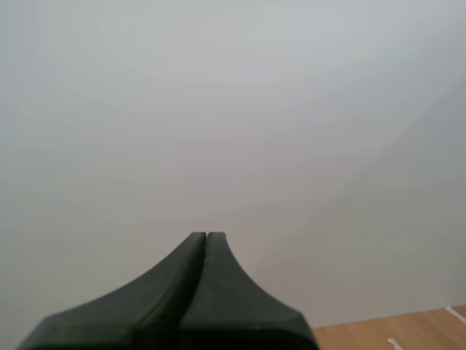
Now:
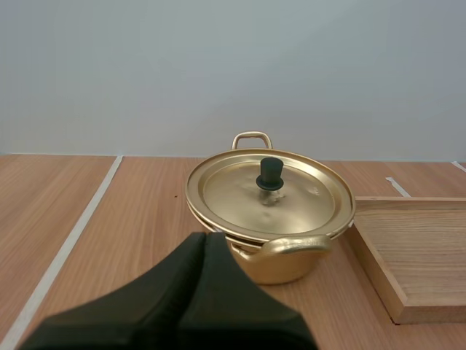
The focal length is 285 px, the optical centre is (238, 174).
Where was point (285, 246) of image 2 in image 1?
out of view
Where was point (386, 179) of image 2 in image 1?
[389, 341]
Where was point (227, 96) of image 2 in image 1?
hidden
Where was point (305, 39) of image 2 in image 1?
[290, 238]
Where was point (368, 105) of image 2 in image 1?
[354, 274]
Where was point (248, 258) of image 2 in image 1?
out of view
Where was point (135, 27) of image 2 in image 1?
[162, 252]
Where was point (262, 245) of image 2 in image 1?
out of view
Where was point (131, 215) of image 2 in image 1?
out of view
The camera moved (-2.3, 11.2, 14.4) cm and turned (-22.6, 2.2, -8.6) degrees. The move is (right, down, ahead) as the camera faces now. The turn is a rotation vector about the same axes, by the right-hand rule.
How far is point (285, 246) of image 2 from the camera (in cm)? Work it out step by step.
In image 1: out of view, so can't triangulate
Depth ≈ 19.7 cm
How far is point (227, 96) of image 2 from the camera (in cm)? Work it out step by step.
In image 1: hidden, so can't triangulate
Depth ≈ 44.2 cm
